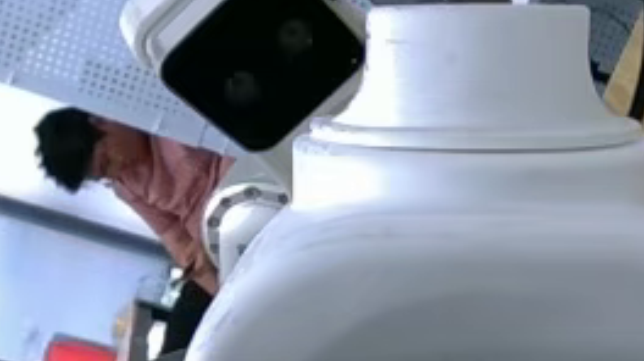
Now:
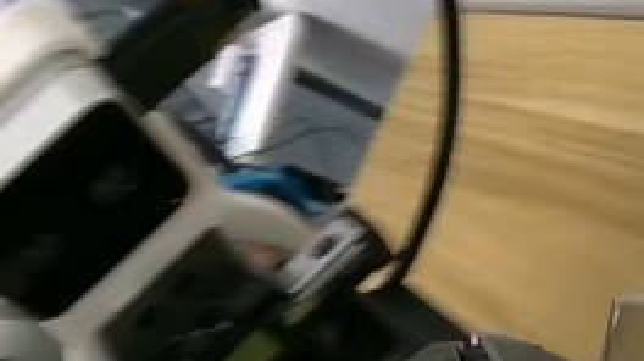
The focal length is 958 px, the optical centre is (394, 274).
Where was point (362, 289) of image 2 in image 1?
moved
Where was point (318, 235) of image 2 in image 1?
moved
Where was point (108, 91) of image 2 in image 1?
moved
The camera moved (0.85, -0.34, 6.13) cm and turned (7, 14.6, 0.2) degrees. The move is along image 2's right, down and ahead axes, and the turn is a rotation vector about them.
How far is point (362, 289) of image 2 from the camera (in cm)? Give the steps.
In image 1: it moved, so can't triangulate
Depth by eye ≈ 20.1 cm
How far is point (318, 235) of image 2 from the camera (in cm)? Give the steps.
In image 1: it moved, so can't triangulate
Depth by eye ≈ 19.2 cm
